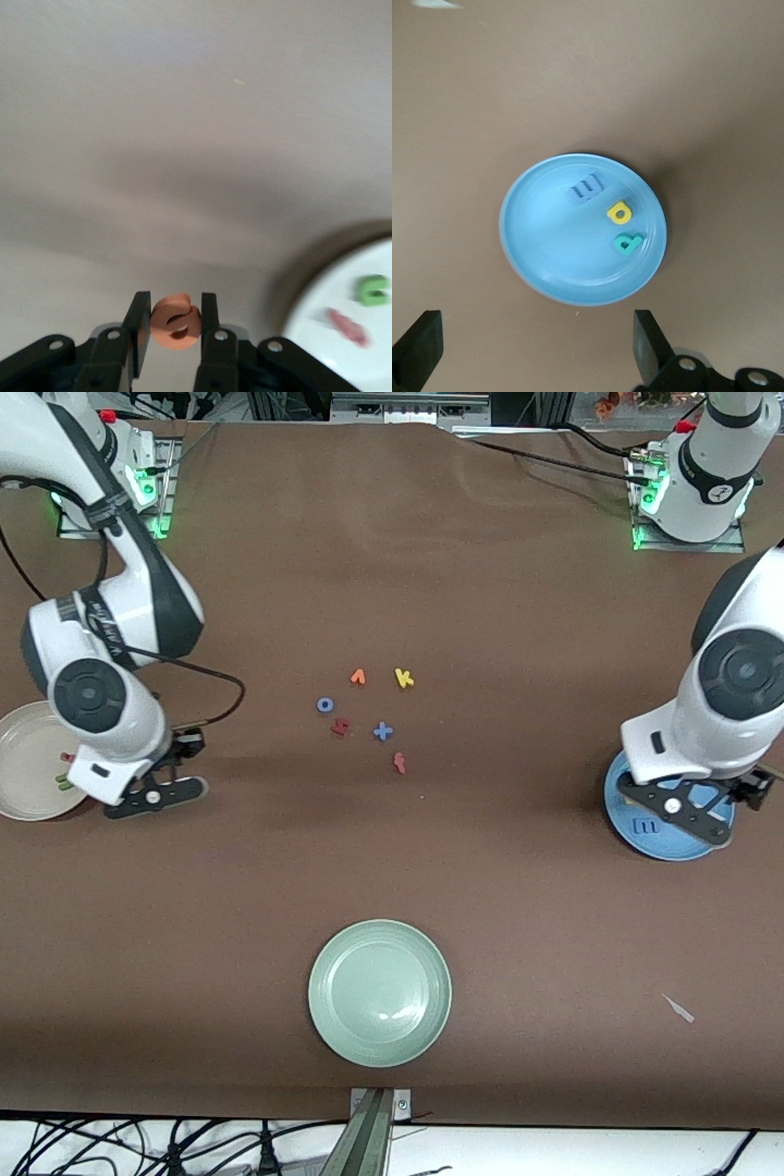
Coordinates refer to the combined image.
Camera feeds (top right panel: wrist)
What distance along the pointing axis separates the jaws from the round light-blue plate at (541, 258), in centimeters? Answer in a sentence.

The gripper's remaining advance to be level with the round light-blue plate at (541, 258) is 25.4 cm.

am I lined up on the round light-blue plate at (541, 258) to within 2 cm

nope

